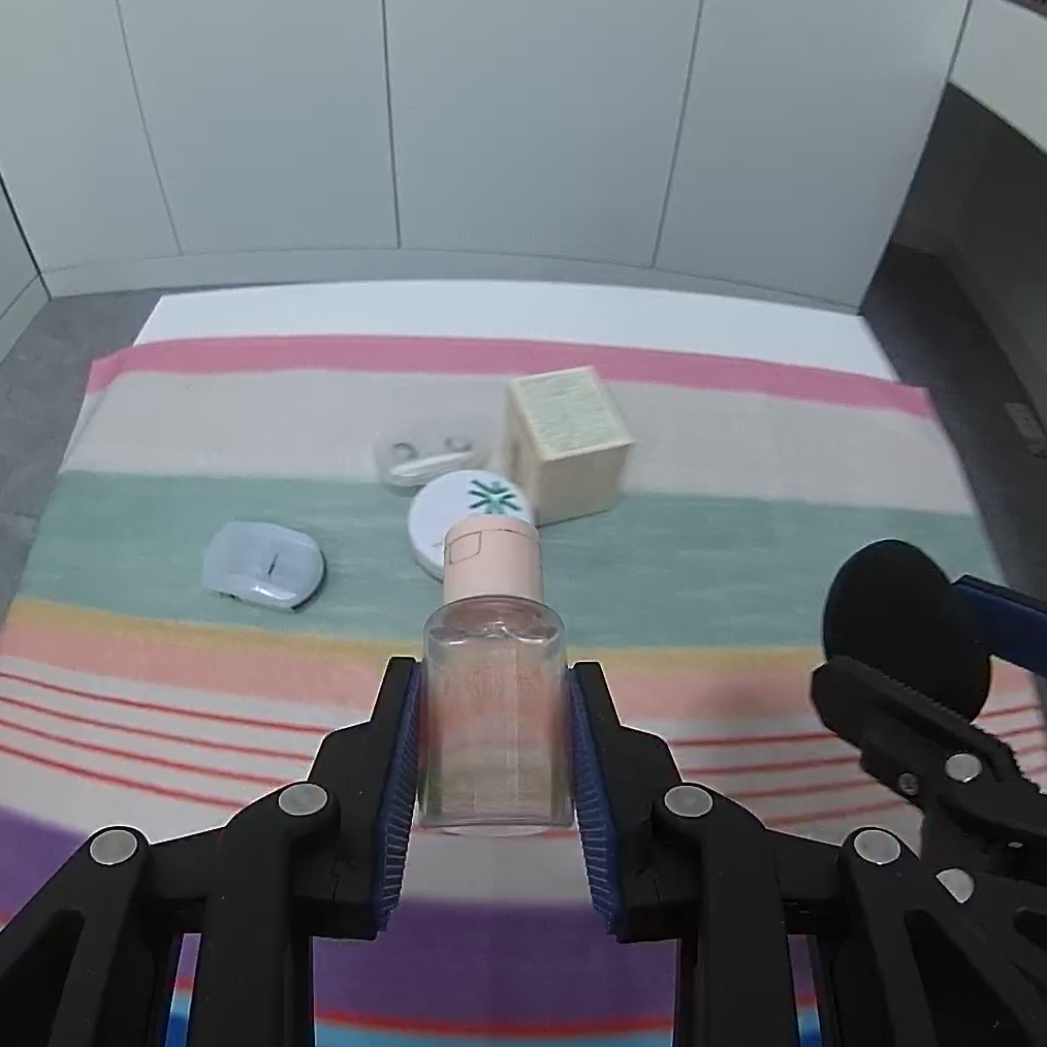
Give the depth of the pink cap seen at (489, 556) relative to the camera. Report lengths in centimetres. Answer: 12.3 cm.
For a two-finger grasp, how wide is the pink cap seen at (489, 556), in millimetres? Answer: 19 mm.
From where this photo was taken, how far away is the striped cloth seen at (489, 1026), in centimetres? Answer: 17.6 cm.
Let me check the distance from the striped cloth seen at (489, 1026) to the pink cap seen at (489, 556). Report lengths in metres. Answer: 0.184 m.
